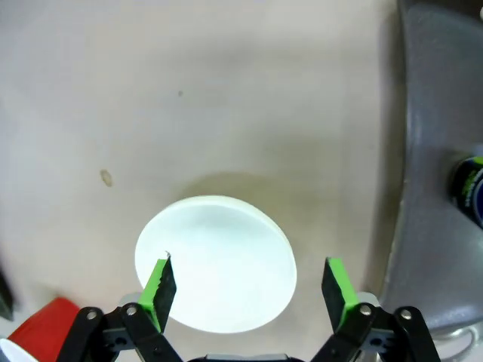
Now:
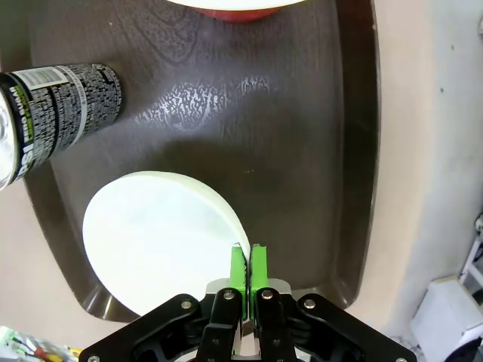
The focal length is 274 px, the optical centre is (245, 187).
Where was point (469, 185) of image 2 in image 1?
out of view
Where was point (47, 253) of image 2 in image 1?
[321, 322]
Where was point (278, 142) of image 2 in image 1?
out of view
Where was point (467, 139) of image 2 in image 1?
out of view
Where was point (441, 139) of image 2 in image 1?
out of view
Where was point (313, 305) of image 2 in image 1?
on the gripper
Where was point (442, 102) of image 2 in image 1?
out of view
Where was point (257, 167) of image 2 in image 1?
out of view
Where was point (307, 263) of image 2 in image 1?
out of view
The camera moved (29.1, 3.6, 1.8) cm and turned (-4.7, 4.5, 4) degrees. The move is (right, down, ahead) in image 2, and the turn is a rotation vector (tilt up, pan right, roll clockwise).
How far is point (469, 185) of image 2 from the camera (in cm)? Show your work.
In image 1: out of view, so can't triangulate
Estimated depth ≈ 118.5 cm
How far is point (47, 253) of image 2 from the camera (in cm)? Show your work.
In image 1: (321, 322)
Lens distortion: too large to triangulate
Estimated depth ≈ 24.7 cm
